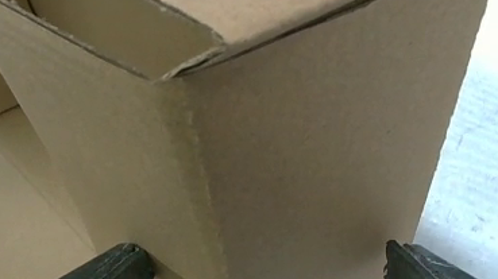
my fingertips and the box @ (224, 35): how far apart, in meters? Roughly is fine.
0.08 m from the fingertips.

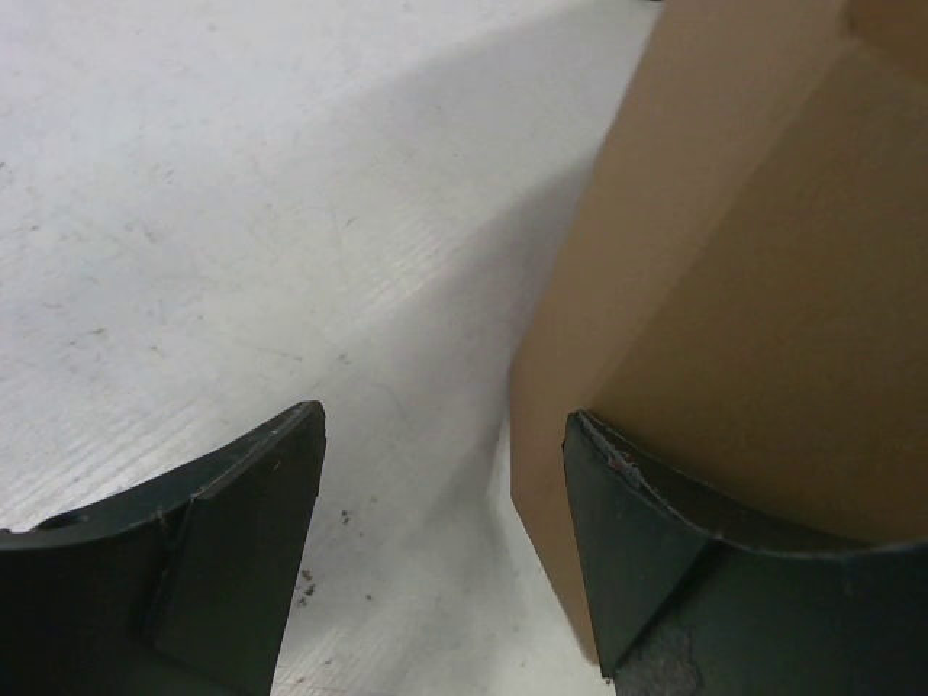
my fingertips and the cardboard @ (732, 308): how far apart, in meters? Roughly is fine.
0.08 m from the fingertips.

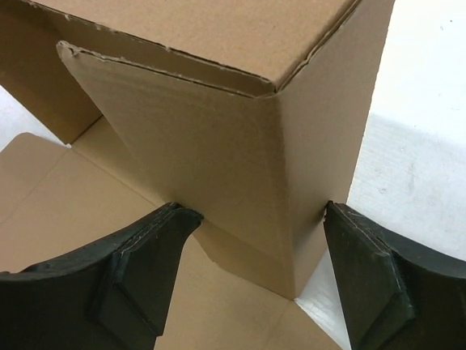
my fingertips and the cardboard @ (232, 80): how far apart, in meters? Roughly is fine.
0.09 m from the fingertips.

